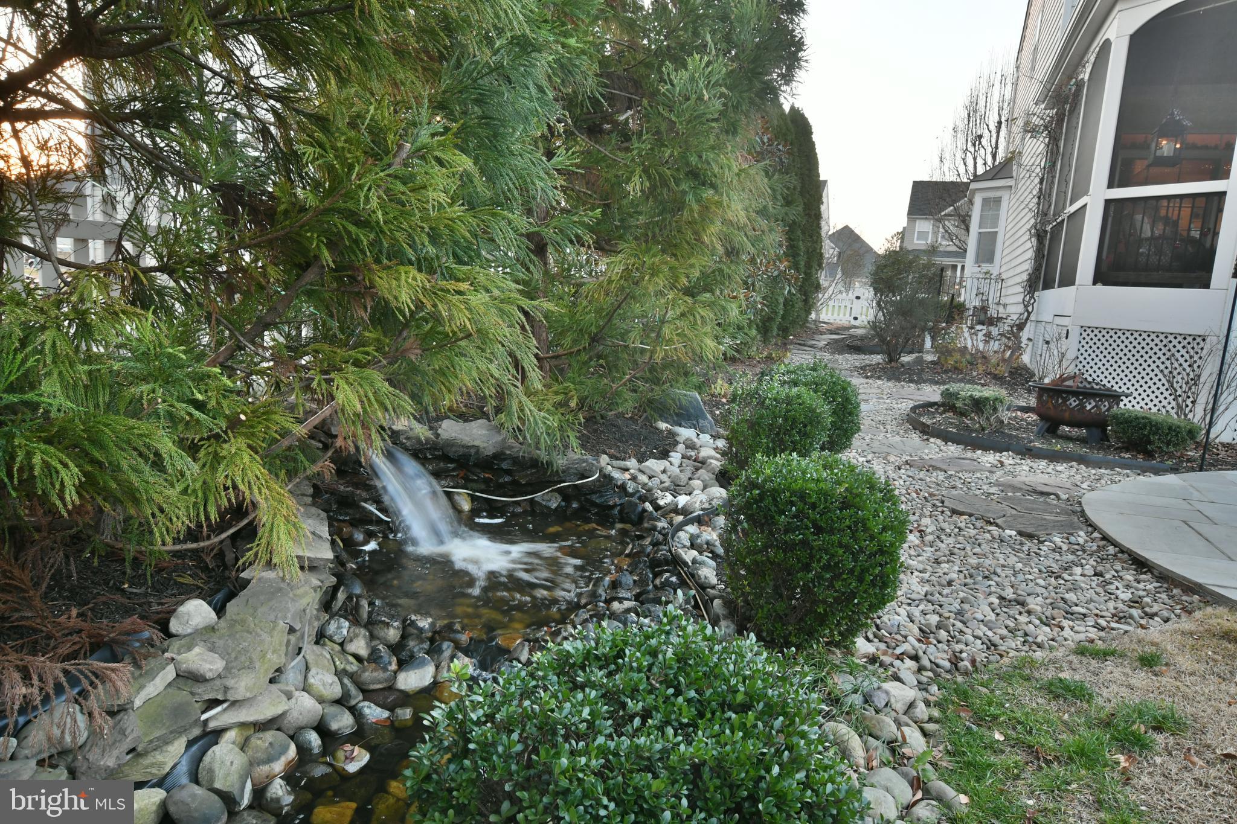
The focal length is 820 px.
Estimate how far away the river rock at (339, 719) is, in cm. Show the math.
Edge pixels: (318, 725), (357, 725)
Actual span: about 11.8 cm
Span in pixels = 357 - 318 = 39 px
Depth = focal length * actual span / span in pixels = 820 * 11.8 / 39 = 248.1 cm
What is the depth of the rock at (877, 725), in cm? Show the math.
Edge pixels: (861, 720), (899, 735)
Actual span: about 11.9 cm
Span in pixels = sqrt((899 - 861)^2 + (735 - 720)^2) = 41 px
Depth = focal length * actual span / span in pixels = 820 * 11.9 / 41 = 238.0 cm
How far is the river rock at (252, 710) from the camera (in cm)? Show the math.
Edge pixels: (209, 730), (285, 694)
Actual span: about 23.7 cm
Span in pixels = sqrt((285 - 209)^2 + (730 - 694)^2) = 84 px
Depth = focal length * actual span / span in pixels = 820 * 23.7 / 84 = 231.4 cm
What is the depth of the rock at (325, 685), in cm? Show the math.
Edge pixels: (303, 687), (341, 687)
Actual span: about 11.8 cm
Span in pixels = 341 - 303 = 38 px
Depth = focal length * actual span / span in pixels = 820 * 11.8 / 38 = 254.6 cm
